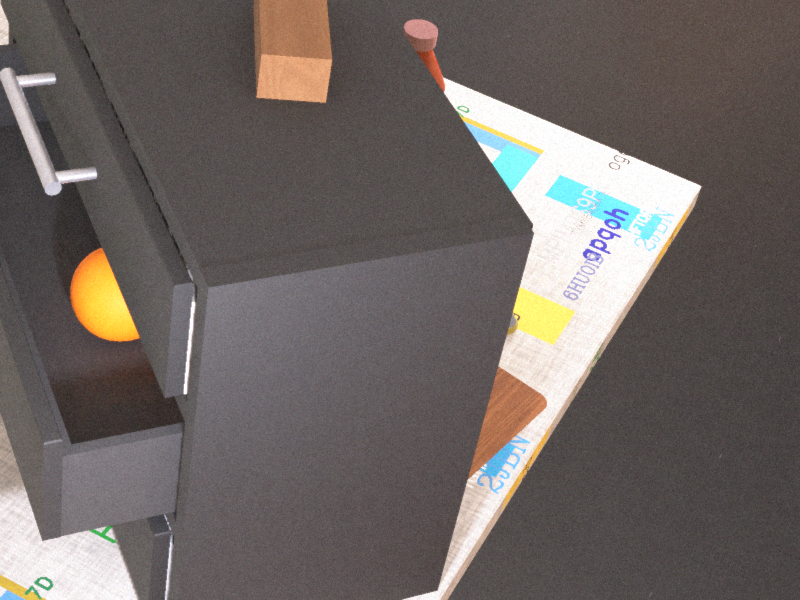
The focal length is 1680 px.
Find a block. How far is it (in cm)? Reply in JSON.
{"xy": [292, 49], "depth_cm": 105.4}
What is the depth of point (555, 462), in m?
2.42
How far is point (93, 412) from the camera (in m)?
1.15
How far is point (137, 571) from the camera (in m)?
1.17
